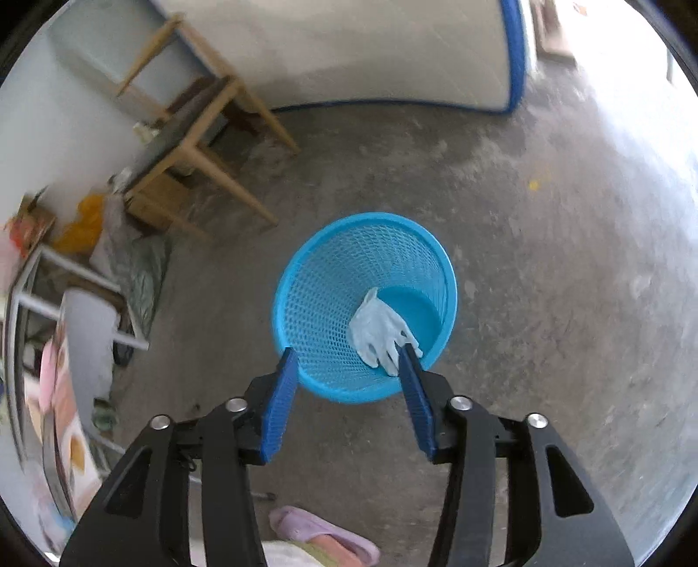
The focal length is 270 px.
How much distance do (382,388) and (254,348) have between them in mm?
474

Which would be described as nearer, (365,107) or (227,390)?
(227,390)

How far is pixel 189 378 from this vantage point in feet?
2.466

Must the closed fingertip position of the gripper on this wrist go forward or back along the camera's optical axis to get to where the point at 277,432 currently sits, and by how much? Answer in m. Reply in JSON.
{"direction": "back", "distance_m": 0.054}

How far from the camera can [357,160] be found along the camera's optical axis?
2.408 ft

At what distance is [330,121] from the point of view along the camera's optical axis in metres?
0.878

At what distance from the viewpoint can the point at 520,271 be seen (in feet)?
1.447

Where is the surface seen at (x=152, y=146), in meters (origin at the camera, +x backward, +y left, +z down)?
(-0.585, 0.600, -0.439)

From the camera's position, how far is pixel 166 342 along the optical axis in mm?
883

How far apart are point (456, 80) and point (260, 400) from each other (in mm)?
867

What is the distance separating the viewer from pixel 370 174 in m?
0.692

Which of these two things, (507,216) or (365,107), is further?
(365,107)

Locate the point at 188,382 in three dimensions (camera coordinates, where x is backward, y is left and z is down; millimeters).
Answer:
(-750, 528, 317)

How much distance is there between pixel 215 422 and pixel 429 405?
0.213 feet

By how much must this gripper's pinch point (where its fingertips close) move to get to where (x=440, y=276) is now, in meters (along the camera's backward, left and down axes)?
(-0.186, -0.114, -0.051)

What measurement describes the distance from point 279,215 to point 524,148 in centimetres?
73.8

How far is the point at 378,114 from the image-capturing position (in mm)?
779

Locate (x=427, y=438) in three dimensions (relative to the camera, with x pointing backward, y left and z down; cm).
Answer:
(-6.6, -2.3, 4.3)

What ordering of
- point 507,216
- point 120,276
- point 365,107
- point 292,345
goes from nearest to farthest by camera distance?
point 292,345 < point 507,216 < point 365,107 < point 120,276

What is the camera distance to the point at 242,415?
0.229 feet

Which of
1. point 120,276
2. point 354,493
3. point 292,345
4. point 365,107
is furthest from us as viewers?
point 120,276

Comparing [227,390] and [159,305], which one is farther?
[159,305]

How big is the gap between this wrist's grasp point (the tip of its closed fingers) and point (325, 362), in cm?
29.3

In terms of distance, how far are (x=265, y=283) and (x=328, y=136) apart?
0.565m

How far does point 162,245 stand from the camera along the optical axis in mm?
1078

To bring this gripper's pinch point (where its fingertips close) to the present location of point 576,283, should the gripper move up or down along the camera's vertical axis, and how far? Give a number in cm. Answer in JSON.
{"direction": "up", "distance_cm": 4.5}

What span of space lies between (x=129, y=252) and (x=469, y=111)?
4.960 ft
